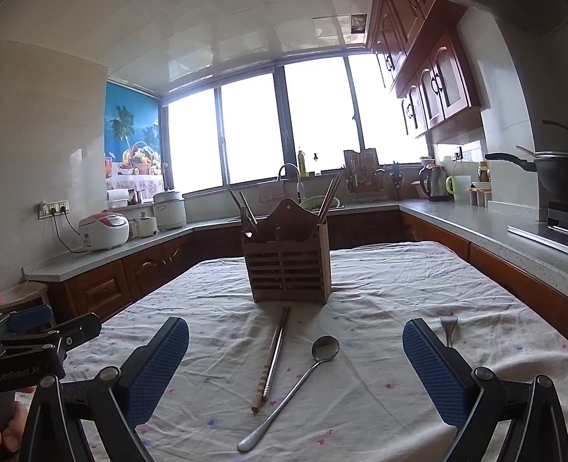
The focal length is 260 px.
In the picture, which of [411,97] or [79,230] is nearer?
[79,230]

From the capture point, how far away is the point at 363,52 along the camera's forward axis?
193.8 centimetres

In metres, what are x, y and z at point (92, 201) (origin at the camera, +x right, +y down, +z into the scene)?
(-1.356, -0.228, 1.450)

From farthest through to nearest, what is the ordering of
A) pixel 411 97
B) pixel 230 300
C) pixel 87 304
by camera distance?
pixel 411 97
pixel 87 304
pixel 230 300

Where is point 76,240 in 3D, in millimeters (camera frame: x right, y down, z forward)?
(-1347, 38, 1268)

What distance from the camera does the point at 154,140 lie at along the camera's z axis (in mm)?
2368

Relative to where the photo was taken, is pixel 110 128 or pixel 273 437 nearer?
pixel 273 437

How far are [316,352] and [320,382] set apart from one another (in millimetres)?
50

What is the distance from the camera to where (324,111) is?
7.170ft

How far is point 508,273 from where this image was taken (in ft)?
1.219

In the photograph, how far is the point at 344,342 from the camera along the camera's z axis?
0.303 m

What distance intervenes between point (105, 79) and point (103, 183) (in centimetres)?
90.5

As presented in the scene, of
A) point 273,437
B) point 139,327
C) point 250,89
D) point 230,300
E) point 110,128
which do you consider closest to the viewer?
point 273,437

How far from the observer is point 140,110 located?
6.916 ft

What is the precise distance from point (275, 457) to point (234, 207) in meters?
2.237

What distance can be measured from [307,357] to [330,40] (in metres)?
2.446

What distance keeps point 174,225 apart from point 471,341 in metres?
1.999

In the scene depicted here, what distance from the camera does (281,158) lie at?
2344mm

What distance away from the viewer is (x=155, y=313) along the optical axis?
459 millimetres

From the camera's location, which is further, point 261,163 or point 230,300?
point 261,163

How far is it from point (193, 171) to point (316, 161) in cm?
130.1

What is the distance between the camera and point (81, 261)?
37.82 inches

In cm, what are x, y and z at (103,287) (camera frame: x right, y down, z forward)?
(-85.4, 25.4, 97.6)
